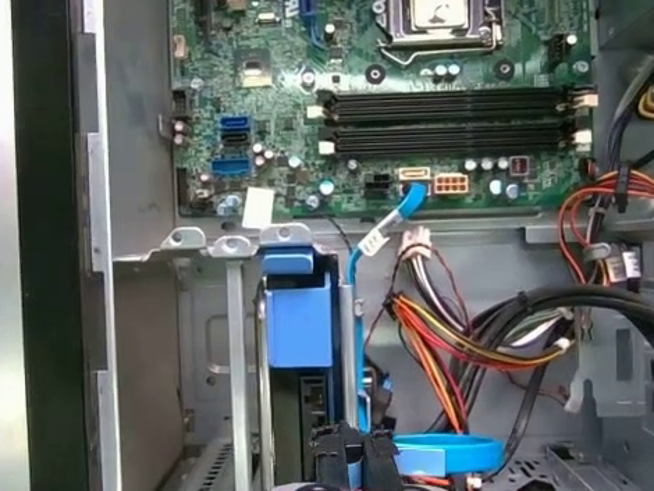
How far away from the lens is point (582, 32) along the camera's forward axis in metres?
0.326

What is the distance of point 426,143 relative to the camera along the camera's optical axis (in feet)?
1.056

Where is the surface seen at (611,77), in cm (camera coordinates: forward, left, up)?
(33.5, -17.2, 10.2)

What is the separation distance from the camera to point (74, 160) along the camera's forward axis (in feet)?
0.564

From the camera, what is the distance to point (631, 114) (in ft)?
1.025

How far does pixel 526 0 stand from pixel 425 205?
0.442ft

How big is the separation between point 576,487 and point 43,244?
278 millimetres

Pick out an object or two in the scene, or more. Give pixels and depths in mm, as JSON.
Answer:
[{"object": "disk", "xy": [295, 324], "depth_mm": 186}]

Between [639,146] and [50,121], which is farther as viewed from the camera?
[639,146]

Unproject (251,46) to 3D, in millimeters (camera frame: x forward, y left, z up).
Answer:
(329, 46, 119)

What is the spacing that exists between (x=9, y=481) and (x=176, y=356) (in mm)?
146

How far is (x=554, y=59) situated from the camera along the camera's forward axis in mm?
321

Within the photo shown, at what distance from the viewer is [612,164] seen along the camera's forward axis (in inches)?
12.39

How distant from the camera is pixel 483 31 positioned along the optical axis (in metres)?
0.325

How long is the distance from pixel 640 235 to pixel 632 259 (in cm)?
1.3

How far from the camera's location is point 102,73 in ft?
0.583

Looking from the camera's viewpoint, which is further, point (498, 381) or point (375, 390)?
point (498, 381)

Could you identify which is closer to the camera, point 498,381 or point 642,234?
point 642,234
